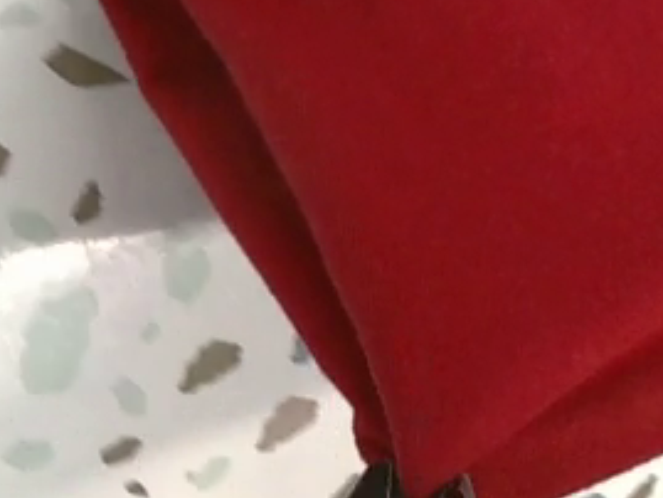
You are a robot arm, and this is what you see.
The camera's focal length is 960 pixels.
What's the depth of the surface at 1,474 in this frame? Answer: ~24.0cm.
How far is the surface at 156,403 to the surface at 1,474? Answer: ~4.0cm.
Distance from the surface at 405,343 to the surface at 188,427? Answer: ~13.3cm.
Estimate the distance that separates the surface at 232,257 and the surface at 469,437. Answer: ~13.4cm.
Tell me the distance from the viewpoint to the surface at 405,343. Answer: ~14.2cm.
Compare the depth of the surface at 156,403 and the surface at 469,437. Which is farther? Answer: The surface at 156,403.
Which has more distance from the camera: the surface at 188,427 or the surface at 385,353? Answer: The surface at 188,427.
